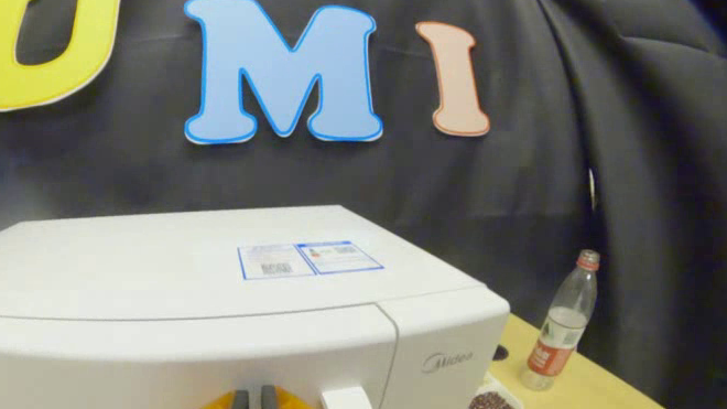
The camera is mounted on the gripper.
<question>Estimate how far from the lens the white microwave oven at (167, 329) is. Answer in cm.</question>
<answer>12.3 centimetres</answer>
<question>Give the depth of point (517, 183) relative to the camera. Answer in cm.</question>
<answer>83.8 centimetres</answer>
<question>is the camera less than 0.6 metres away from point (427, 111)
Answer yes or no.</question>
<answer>no</answer>
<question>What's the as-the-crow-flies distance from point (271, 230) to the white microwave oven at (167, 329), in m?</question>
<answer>0.172 metres</answer>
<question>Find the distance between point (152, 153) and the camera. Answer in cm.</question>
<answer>48.7 centimetres</answer>
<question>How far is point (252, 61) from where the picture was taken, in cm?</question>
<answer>54.6 centimetres</answer>
